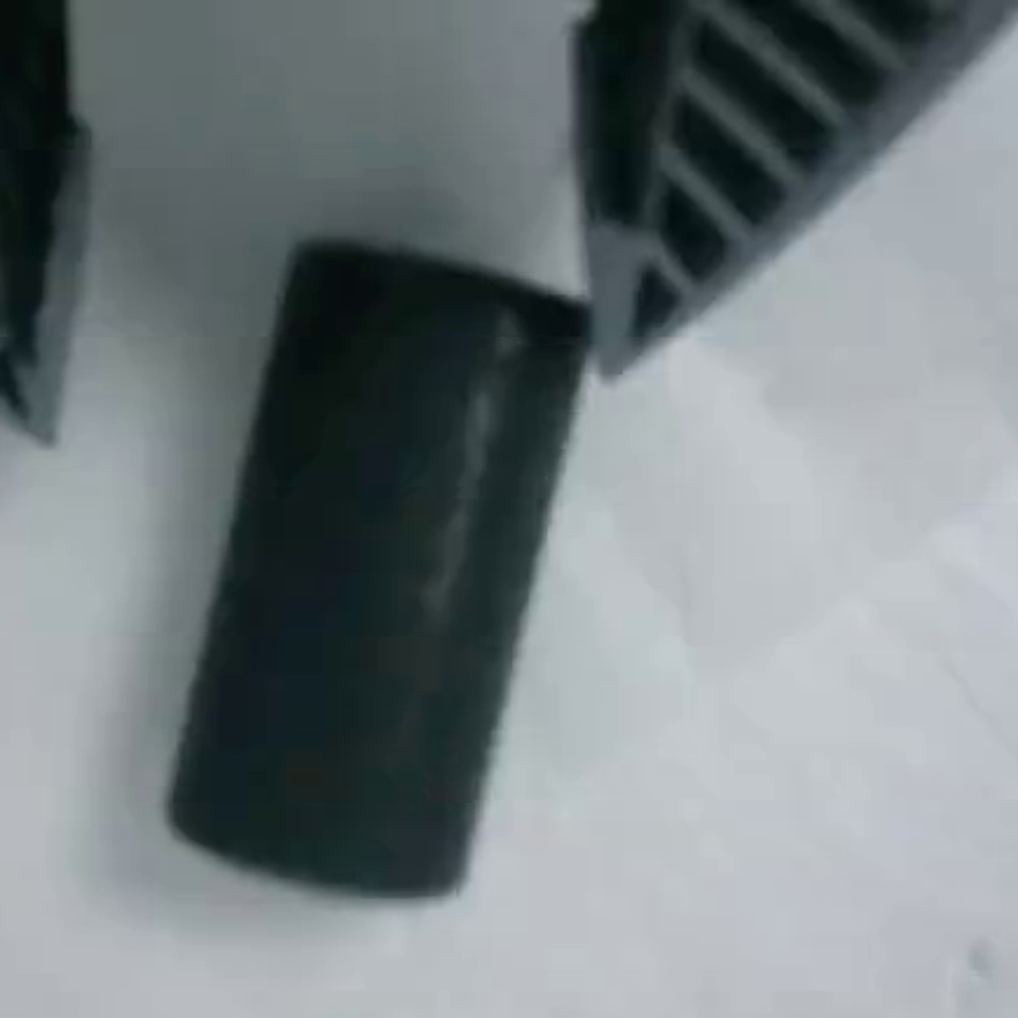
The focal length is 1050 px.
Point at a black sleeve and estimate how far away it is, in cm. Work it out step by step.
Position in the image: (375, 586)
Opposite edges: (306, 883), (450, 261)
Apparent size = √((450 - 306)² + (883 - 261)²) = 638 px
Real size ≈ 6.6 cm
Distance = focal length · real size / apparent size = 1050 · 6.6 / 638 = 10.9 cm
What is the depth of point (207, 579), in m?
0.142
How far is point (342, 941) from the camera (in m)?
0.132
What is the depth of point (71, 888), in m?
0.139
